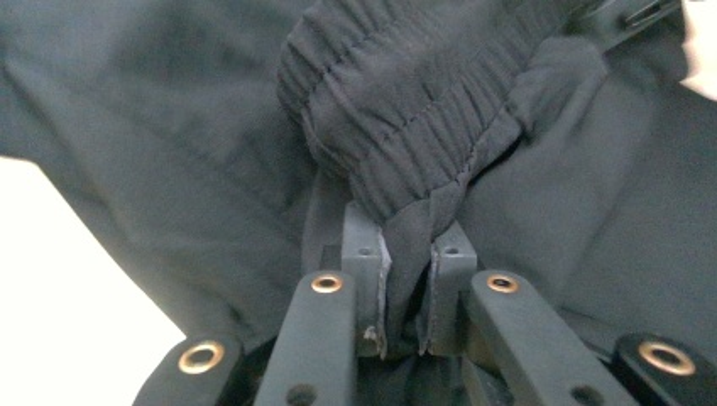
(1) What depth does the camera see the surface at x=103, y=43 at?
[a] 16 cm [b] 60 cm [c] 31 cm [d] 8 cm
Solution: [a]
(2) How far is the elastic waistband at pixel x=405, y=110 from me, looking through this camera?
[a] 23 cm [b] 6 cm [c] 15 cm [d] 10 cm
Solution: [d]
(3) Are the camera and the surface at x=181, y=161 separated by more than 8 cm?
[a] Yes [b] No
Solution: [a]
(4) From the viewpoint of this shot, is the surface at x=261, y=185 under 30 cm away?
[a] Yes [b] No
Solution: [a]
